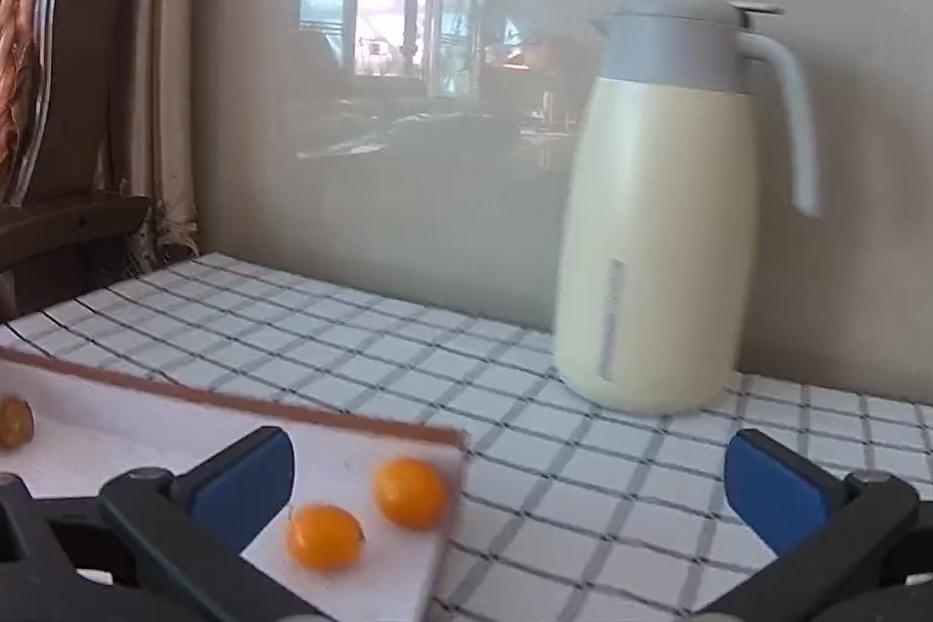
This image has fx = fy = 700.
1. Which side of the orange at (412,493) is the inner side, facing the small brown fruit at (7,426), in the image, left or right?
left
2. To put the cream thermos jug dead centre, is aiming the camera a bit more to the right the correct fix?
yes
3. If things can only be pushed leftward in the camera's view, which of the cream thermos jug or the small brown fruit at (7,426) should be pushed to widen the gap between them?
the small brown fruit
